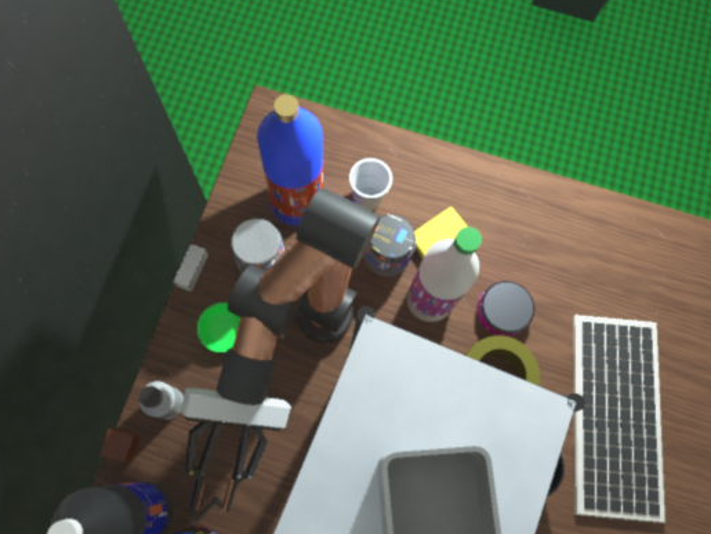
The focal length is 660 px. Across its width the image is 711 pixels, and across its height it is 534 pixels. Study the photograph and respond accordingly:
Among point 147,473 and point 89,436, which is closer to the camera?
point 147,473

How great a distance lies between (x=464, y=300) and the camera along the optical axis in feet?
3.508

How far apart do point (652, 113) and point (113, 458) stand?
200.3cm

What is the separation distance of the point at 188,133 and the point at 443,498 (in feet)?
5.813

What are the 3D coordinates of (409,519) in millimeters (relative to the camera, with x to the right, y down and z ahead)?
(47, 223, 579)

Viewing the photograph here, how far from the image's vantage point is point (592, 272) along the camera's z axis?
1092mm

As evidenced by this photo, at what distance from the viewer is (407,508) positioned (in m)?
0.582

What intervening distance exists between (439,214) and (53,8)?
648 mm

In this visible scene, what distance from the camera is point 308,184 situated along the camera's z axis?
947mm

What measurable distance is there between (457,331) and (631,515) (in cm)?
36.6

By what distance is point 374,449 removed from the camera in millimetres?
598

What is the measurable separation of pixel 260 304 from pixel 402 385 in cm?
25.1

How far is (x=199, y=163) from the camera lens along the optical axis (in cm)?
208.9

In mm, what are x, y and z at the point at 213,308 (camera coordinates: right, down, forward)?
(-224, 65, 1027)

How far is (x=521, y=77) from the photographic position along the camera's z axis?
2226mm

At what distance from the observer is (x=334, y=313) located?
919 millimetres

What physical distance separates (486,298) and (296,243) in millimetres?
398

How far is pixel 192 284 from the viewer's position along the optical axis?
104.5 centimetres

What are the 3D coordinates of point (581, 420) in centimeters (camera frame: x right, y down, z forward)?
(34.5, 23.4, 100.9)
